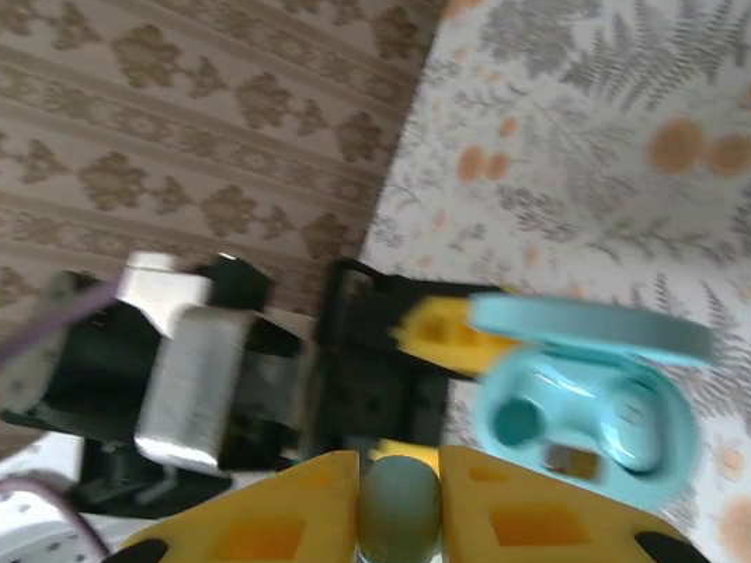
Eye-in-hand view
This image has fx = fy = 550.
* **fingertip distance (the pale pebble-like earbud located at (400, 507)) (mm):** 14
